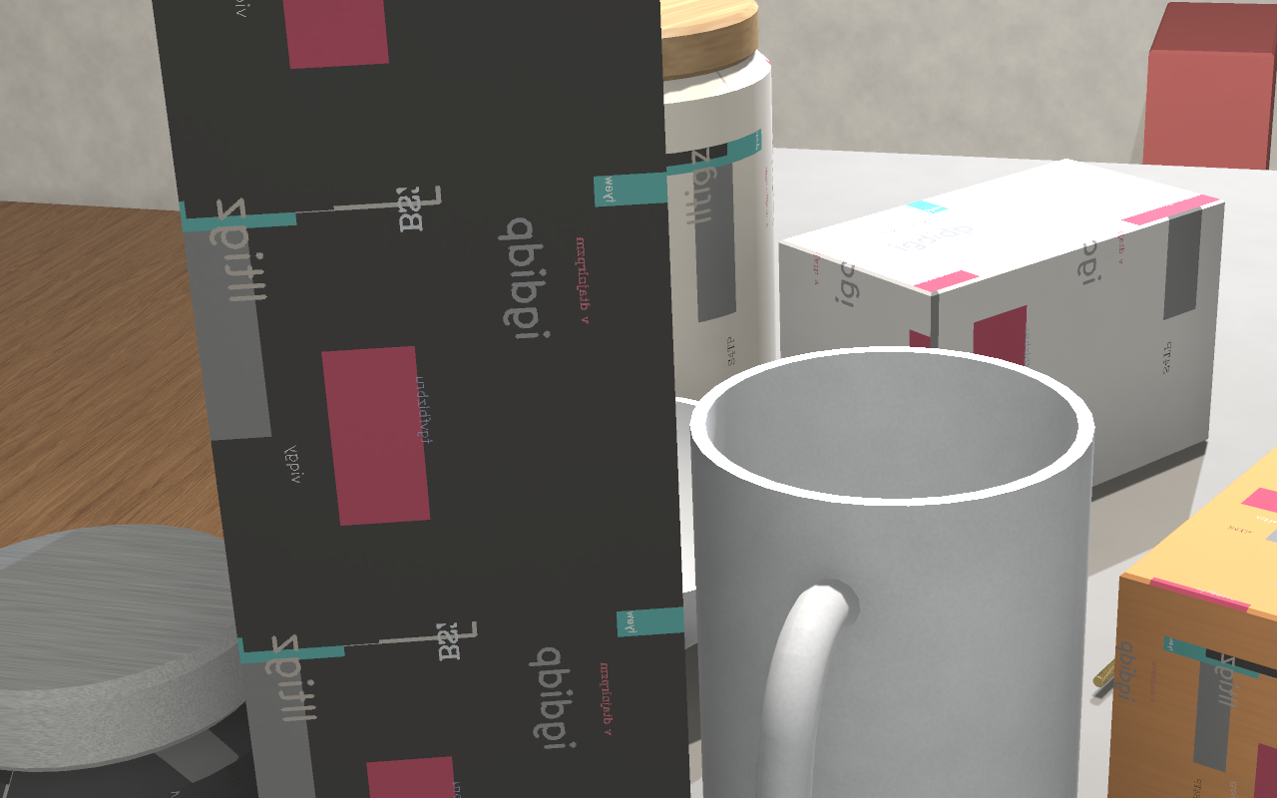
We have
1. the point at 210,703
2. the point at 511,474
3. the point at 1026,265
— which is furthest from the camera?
the point at 1026,265

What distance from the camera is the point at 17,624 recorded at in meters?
0.341

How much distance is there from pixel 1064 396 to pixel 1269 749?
0.265 feet

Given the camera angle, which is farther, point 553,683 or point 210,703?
point 210,703

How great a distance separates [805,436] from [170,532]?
140 mm

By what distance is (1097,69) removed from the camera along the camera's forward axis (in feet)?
10.121

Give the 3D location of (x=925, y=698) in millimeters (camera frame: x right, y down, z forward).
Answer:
(53, 56, 381)

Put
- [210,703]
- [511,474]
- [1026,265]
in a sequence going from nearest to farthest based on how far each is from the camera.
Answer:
[511,474]
[210,703]
[1026,265]

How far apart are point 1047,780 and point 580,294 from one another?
203 millimetres

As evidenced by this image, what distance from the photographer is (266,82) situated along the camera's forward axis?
22.8 centimetres

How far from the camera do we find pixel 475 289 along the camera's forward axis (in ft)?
0.783

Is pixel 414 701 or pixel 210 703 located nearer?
pixel 414 701

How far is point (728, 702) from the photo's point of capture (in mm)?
404

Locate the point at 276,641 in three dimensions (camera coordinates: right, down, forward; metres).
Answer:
(-0.045, 0.030, 0.255)

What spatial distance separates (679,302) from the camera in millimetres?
604

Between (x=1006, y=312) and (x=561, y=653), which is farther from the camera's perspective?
(x=1006, y=312)

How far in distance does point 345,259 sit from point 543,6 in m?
0.037

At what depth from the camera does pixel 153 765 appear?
1.082 ft

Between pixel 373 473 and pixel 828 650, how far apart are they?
5.26 inches

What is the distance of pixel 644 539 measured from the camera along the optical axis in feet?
0.829

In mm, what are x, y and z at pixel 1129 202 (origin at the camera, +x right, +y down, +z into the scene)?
(148, -59, 615)

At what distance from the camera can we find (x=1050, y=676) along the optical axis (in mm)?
392

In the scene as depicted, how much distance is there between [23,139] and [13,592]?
3.539 meters
